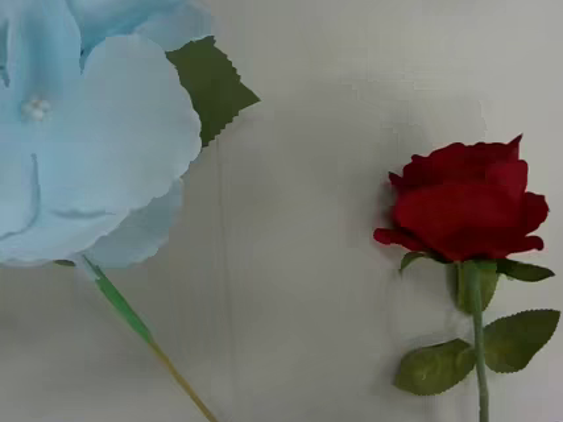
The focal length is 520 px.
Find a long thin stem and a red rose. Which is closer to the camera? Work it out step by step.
Long thin stem: at (474, 277), depth: about 31.1 cm
Red rose: at (455, 201), depth: about 25.9 cm
Comparison: 25.9 < 31.1
Answer: red rose
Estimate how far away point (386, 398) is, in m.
0.298
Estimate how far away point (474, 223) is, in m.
0.264
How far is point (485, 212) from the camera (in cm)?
26.1
